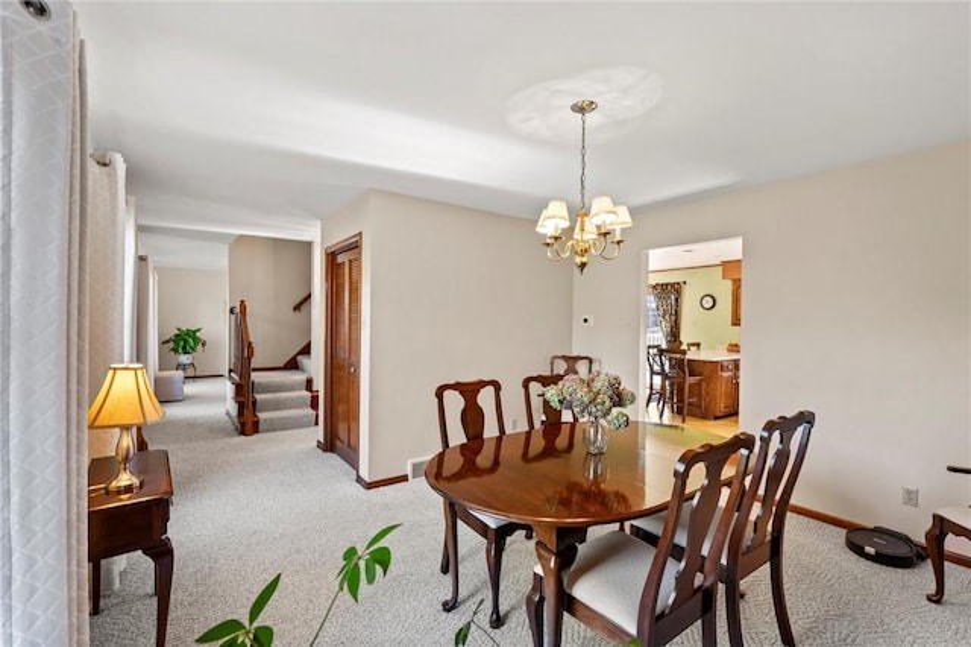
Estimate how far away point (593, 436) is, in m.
2.24
